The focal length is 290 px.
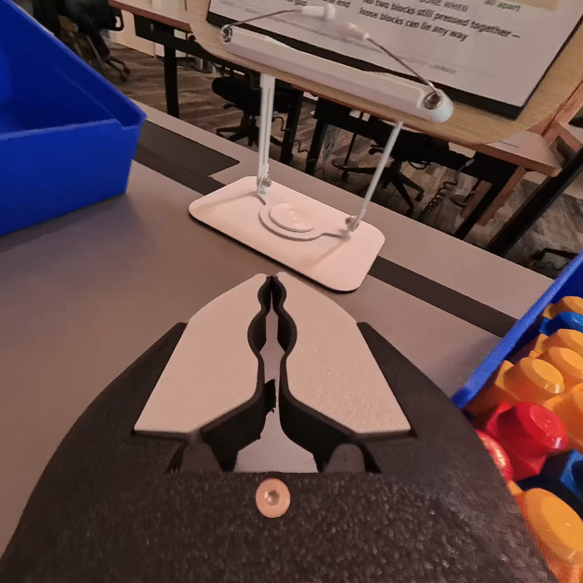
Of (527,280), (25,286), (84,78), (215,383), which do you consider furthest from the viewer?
(527,280)

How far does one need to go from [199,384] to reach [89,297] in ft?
0.687

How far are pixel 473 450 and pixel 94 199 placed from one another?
0.372 meters

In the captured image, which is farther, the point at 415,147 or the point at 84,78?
the point at 415,147

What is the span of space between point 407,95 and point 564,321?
0.224 m

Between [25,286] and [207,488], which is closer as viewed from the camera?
[207,488]

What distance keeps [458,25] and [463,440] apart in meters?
0.276

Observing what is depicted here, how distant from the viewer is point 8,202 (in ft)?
0.733

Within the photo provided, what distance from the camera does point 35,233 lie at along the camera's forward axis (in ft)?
0.852

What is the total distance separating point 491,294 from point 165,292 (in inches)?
14.77

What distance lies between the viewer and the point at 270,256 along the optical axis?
31.2cm

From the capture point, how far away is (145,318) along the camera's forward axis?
0.224m

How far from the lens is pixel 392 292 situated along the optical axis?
0.326m

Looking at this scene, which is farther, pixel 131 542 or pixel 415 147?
pixel 415 147

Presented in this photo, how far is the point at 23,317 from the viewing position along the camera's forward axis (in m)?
0.199

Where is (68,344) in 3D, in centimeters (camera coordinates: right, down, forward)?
(-15.9, 3.8, 19.3)

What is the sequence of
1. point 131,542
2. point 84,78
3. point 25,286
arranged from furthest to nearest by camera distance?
1. point 84,78
2. point 25,286
3. point 131,542

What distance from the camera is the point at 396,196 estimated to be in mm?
2431

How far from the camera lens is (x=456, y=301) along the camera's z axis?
1.120 ft

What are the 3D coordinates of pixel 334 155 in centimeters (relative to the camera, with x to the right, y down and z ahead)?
(40.7, -131.8, 286.4)

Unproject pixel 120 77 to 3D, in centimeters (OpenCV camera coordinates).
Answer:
(-194.5, -241.2, 317.0)

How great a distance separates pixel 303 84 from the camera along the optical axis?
0.265 metres

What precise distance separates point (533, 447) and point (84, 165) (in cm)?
39.6
